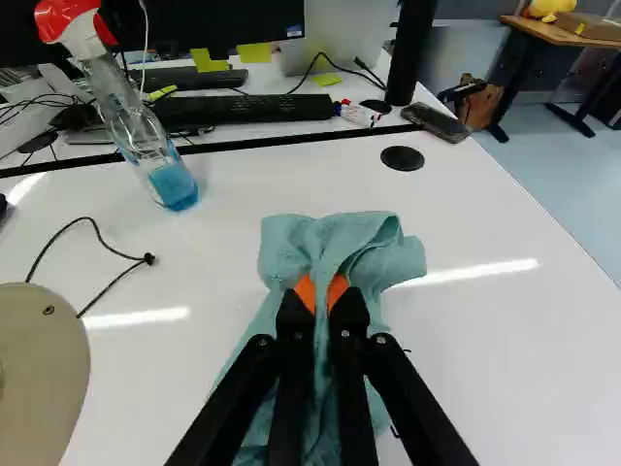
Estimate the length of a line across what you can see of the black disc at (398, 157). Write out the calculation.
Actual size ~ 8.5 cm
Opposite edges: (382, 155), (423, 162)
Size in the image = sqrt((423 - 382)**2 + (162 - 155)**2) = 42 px
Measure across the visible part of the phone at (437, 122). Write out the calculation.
Actual size ~ 16.4 cm
Opposite edges: (406, 107), (466, 137)
Size in the image = sqrt((466 - 406)**2 + (137 - 107)**2) = 67 px
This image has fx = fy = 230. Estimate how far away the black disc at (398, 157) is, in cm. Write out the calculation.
Depth = focal length * actual size / size in the image = 230 * 8.5 / 42 = 46.5 cm
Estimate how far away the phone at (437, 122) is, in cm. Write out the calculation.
Depth = focal length * actual size / size in the image = 230 * 16.4 / 67 = 56.3 cm
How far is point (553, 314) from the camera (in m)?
0.287
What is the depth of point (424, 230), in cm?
37.1
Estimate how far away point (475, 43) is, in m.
1.755
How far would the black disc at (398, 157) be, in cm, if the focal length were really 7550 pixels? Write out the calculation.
Depth = focal length * actual size / size in the image = 7550 * 8.5 / 42 = 1528.0 cm
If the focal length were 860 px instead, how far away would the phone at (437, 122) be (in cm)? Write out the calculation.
Depth = focal length * actual size / size in the image = 860 * 16.4 / 67 = 210.5 cm
